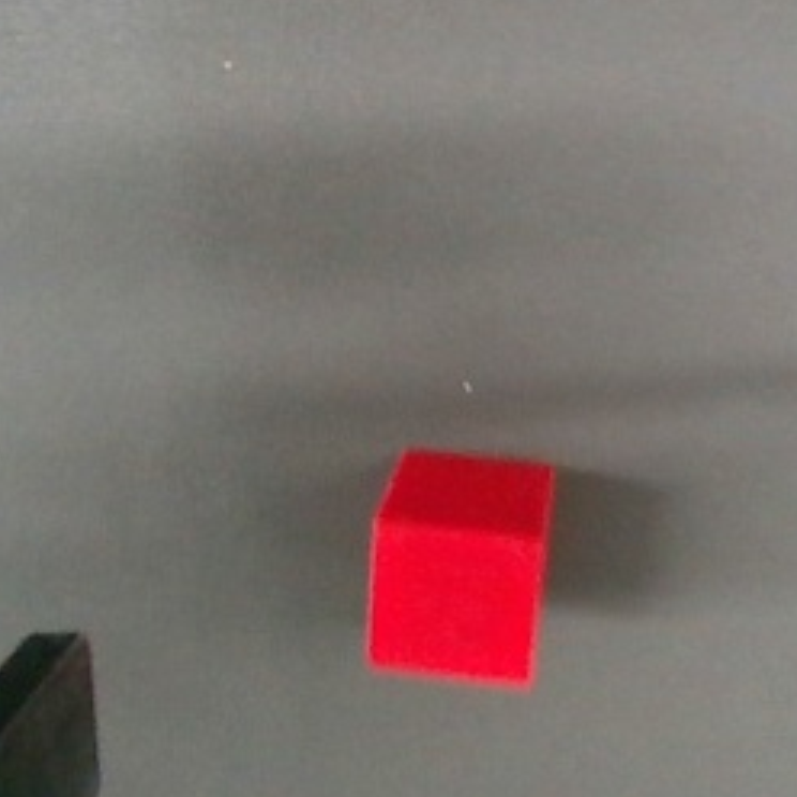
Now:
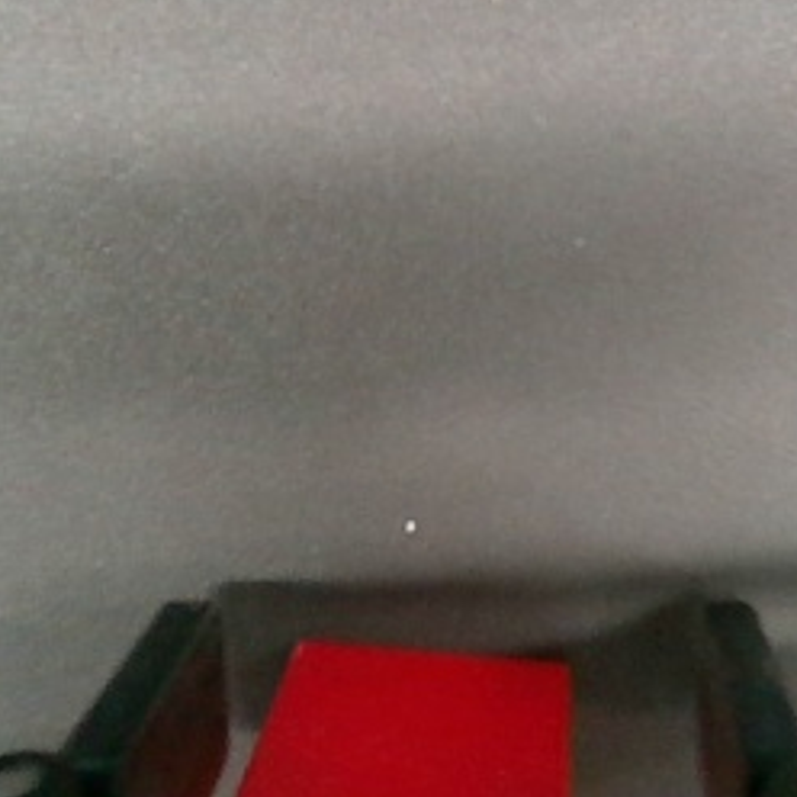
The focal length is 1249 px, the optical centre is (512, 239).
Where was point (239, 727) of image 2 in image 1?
[365, 505]
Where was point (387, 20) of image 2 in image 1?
[454, 124]
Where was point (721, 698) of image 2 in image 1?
on the gripper
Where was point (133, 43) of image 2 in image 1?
[318, 133]
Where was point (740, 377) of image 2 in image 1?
[642, 318]
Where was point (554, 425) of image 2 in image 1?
[541, 341]
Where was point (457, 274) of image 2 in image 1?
[490, 259]
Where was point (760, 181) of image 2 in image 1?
[652, 213]
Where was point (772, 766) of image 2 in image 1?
on the gripper
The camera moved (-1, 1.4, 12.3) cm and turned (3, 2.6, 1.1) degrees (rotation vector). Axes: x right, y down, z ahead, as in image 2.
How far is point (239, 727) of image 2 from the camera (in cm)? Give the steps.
Match in image 1: (365, 505)
Lens distortion: small
Corrected for the turn = (365, 505) rotated by (-3, -2.6, -1.1) degrees = (311, 580)
Shift in y = 580 - 727 = -147 px
Pixels from centre = 580 - 239 = 341 px
Depth = (focal length * move down - pixels from centre * move ahead) / shift = (1249 * 1.4 - 341 * 12.3) / (-147) = (1748.6 - 4194.3) / (-147) = -2445.7 / (-147) = 16.6 cm
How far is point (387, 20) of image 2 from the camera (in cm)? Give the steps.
Match in image 1: (454, 124)
Lens distortion: small
Corrected for the turn = (454, 124) rotated by (-3, -2.6, -1.1) degrees = (396, 191)
Shift in y = 191 - 20 = 171 px
Pixels from centre = 191 - 239 = -48 px
Depth = (focal length * move down - pixels from centre * move ahead) / shift = (1249 * 1.4 - (-48) * 12.3) / 171 = (1748.6 - (-590.4)) / 171 = 2339 / 171 = 13.7 cm
